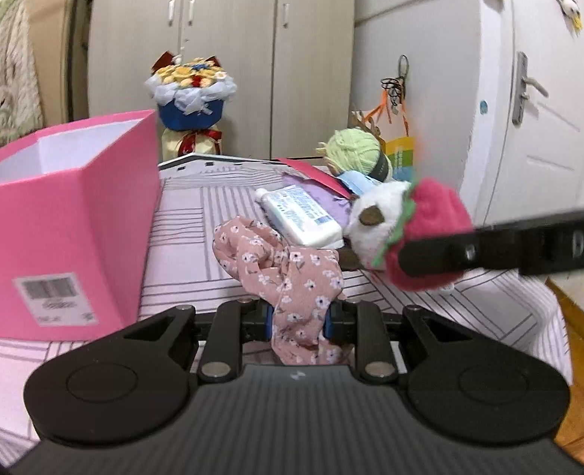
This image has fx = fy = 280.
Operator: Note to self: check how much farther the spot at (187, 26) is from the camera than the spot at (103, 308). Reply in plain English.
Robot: The depth of the spot at (187, 26) exceeds that of the spot at (103, 308) by 0.596 m.
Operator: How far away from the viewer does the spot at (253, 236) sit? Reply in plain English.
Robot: In this image, the depth of the spot at (253, 236) is roughly 0.140 m.
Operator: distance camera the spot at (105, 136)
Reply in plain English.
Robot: The distance between the lens and the spot at (105, 136) is 0.306 m.
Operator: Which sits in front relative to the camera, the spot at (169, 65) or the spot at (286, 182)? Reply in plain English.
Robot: In the depth comparison of the spot at (169, 65) and the spot at (286, 182), the closer one is the spot at (286, 182).
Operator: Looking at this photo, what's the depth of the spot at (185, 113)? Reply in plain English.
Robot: In this image, the depth of the spot at (185, 113) is roughly 0.665 m.
